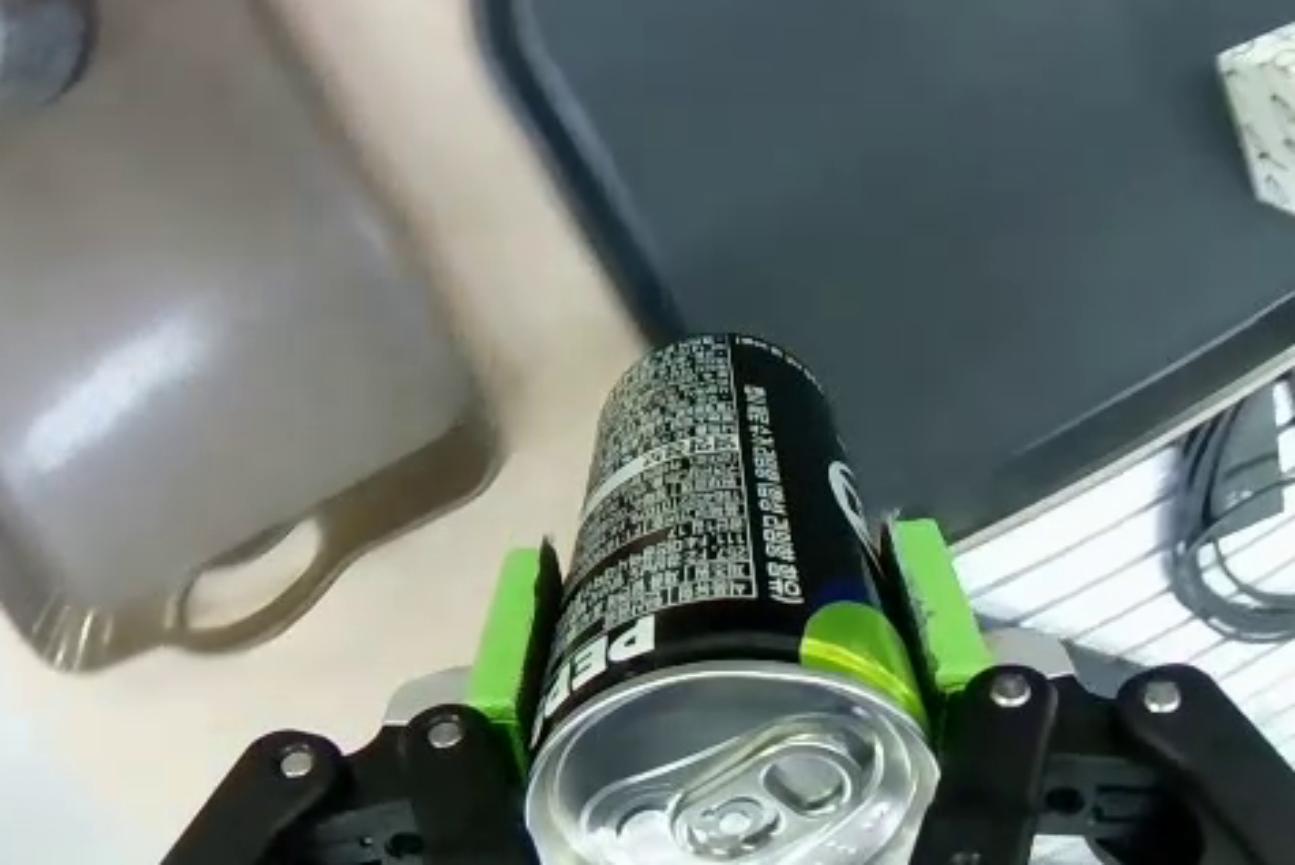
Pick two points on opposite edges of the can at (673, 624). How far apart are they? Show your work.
Actual size: about 4.2 cm
Edges: (554, 632), (886, 612)
Size in pixels = sqrt((886 - 554)^2 + (632 - 612)^2) = 333 px
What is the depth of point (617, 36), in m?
0.299
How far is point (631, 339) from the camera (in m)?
0.327
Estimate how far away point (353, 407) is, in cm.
34.7
